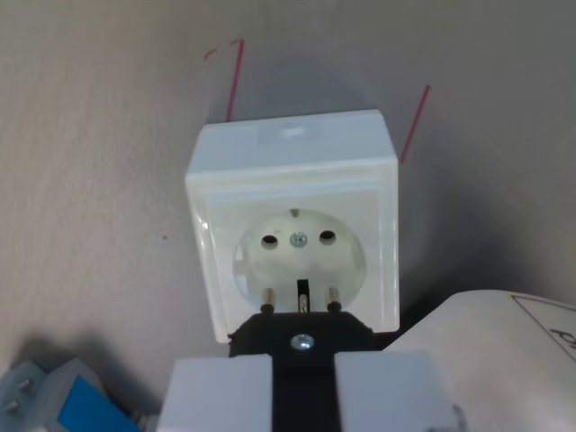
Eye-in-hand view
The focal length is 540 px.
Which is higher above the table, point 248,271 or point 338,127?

Point 248,271

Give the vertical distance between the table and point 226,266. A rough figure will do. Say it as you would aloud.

Five centimetres

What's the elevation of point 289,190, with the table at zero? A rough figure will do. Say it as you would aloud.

Five centimetres

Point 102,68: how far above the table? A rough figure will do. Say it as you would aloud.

Zero centimetres

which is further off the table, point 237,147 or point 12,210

Point 237,147

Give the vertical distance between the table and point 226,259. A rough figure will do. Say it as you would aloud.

Five centimetres

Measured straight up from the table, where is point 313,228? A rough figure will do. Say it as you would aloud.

Four centimetres

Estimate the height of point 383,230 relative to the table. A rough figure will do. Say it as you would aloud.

Five centimetres

